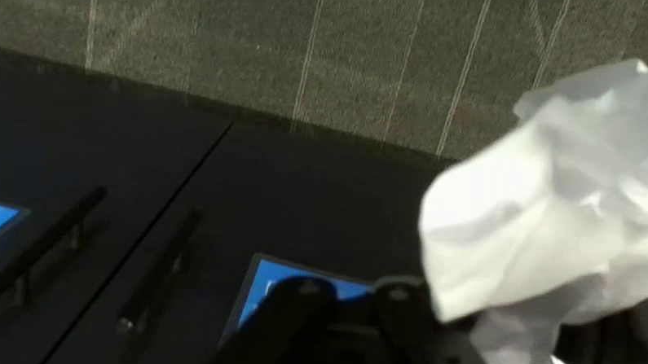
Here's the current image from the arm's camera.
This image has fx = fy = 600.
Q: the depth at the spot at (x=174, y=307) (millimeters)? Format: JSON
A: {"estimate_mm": 434}
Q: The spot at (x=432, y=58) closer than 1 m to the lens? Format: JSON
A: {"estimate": true}
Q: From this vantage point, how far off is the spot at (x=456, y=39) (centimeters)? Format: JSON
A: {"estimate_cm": 84.3}
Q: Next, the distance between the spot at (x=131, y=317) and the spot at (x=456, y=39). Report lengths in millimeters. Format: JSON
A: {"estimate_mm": 629}
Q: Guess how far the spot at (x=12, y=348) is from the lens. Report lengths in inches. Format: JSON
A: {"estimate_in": 14.6}
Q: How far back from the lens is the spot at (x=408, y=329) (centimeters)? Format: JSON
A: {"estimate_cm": 10.9}
